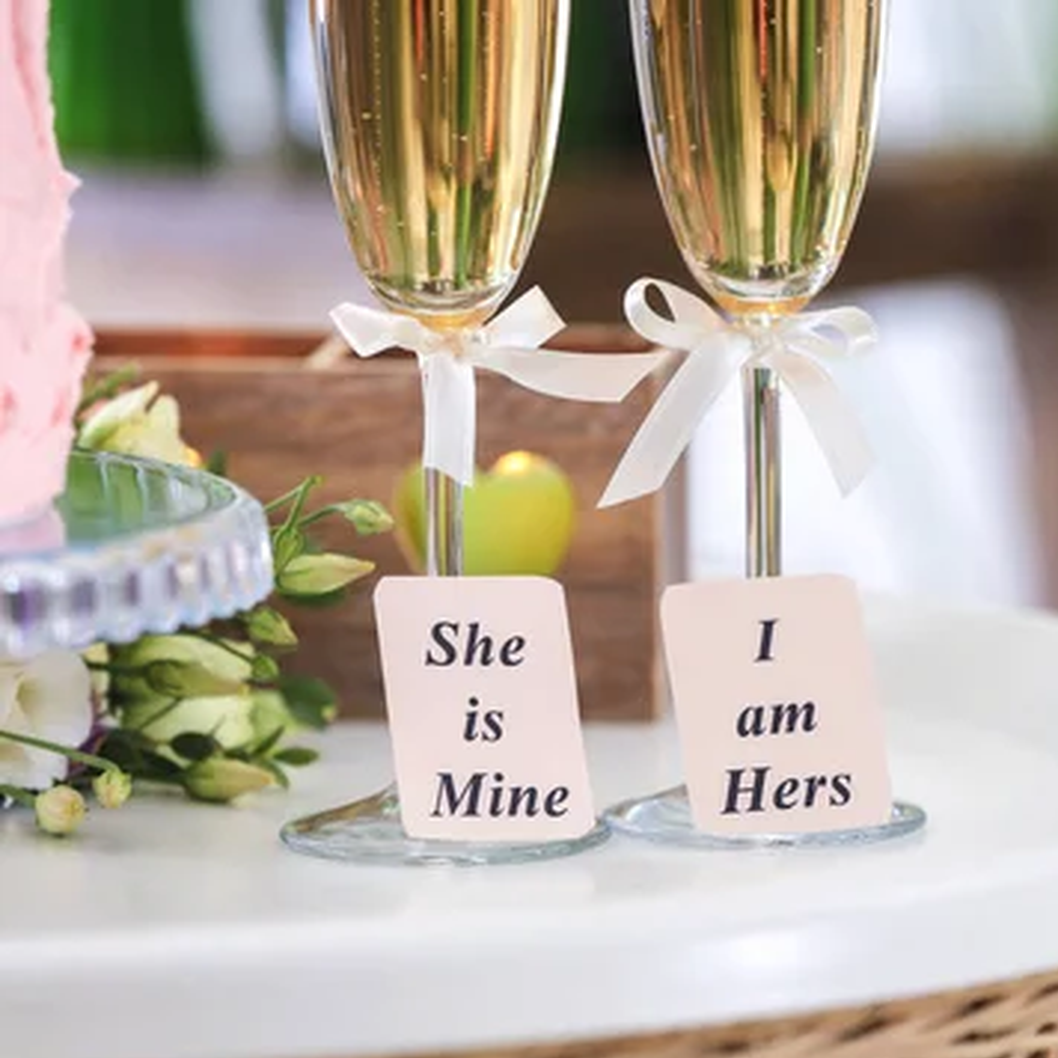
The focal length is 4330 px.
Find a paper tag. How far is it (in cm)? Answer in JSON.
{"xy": [777, 705], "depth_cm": 86.0}
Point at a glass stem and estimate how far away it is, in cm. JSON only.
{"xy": [762, 471], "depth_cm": 87.7}
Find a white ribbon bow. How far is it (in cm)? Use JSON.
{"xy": [488, 355], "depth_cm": 87.6}
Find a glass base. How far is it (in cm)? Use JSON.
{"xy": [405, 851], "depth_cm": 84.9}
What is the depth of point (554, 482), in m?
0.981
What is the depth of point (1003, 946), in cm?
78.4
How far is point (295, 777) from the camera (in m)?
0.938
